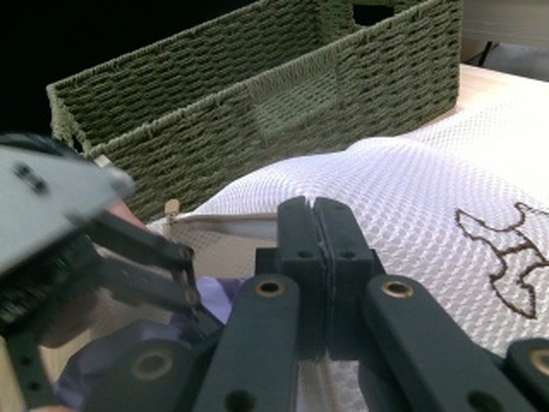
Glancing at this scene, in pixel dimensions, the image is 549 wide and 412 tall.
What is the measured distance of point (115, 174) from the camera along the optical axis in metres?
0.127

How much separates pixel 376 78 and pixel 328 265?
0.977 ft

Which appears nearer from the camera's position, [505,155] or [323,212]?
[323,212]

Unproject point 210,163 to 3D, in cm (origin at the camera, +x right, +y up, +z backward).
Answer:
(-5.2, 3.4, -30.2)

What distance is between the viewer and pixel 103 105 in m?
0.472

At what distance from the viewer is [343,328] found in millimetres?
82

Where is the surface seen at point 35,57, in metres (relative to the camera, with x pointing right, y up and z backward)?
(-0.439, 0.272, -0.680)

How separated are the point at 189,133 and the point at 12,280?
0.166 meters

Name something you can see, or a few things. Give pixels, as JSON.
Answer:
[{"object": "white mesh bag", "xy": [464, 181]}]

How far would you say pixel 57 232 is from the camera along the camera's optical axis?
0.369 ft

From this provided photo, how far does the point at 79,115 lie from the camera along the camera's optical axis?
0.463 metres

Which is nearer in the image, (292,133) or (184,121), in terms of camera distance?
(184,121)

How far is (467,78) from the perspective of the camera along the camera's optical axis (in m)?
0.441

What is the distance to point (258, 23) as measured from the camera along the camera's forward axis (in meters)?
0.516

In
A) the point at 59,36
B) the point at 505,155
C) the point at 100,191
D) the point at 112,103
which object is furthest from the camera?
the point at 59,36

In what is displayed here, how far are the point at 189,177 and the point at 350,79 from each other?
0.164m

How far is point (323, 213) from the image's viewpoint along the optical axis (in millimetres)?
104

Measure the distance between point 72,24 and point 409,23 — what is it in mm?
623
